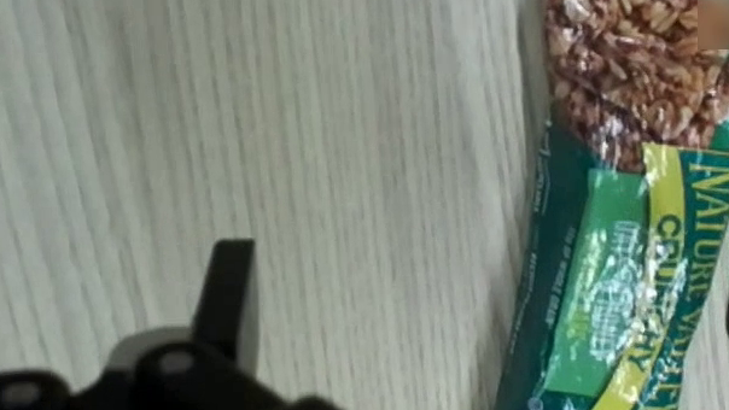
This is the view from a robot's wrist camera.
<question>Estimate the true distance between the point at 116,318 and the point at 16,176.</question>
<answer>4.3 centimetres</answer>
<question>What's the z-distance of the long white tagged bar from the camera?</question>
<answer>No long white tagged bar in view, so I can't say.</answer>
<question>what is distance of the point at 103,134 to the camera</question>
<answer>Roughly 20.6 centimetres from the viewpoint.</answer>
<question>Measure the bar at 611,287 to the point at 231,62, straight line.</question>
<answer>They're about 10.0 centimetres apart.</answer>
